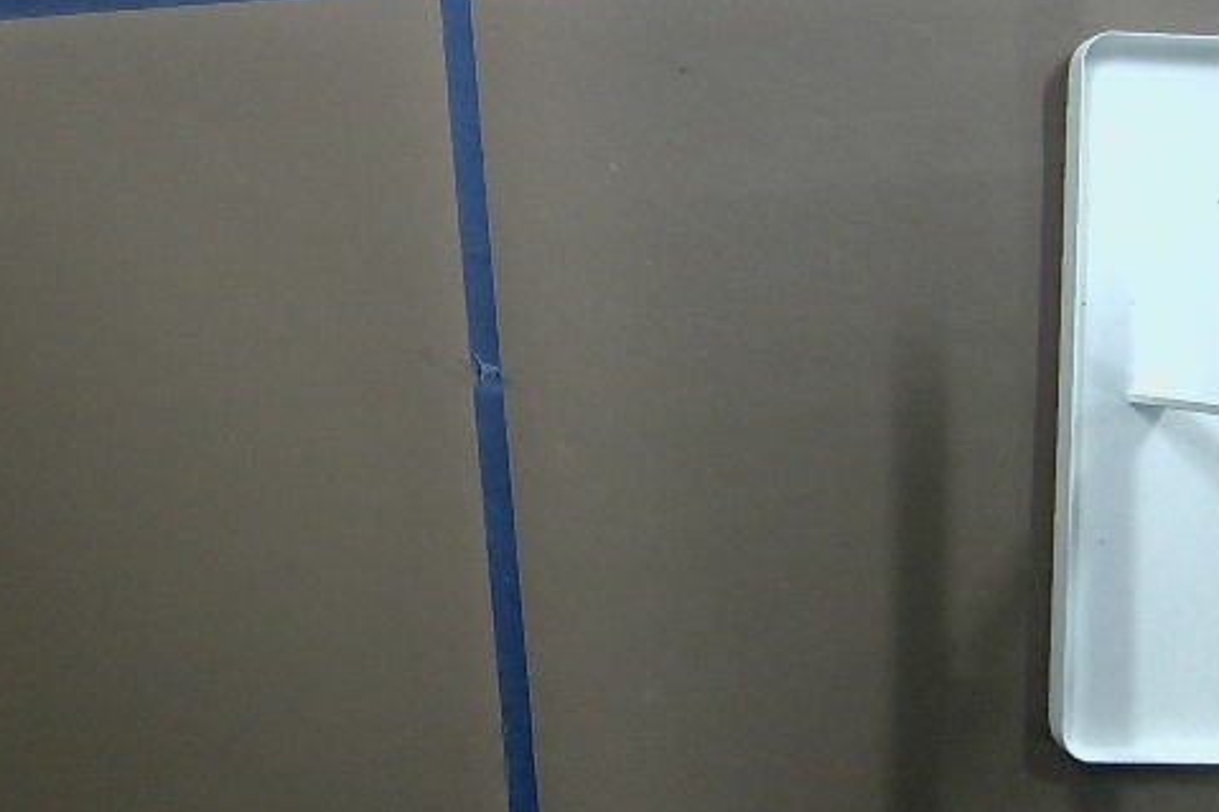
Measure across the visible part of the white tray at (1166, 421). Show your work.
Physical size ≈ 24.3 cm
Edge pixels: (1164, 36), (1164, 762)
Apparent size = 762 - 36 = 726 px
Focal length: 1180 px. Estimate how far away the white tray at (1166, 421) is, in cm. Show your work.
Depth = focal length · physical size / apparent size = 1180 · 24.3 / 726 = 39.5 cm
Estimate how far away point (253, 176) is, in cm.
39.0
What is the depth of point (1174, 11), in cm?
39.9
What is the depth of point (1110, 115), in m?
0.397
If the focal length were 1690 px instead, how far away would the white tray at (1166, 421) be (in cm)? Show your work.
Depth = focal length · physical size / apparent size = 1690 · 24.3 / 726 = 56.6 cm
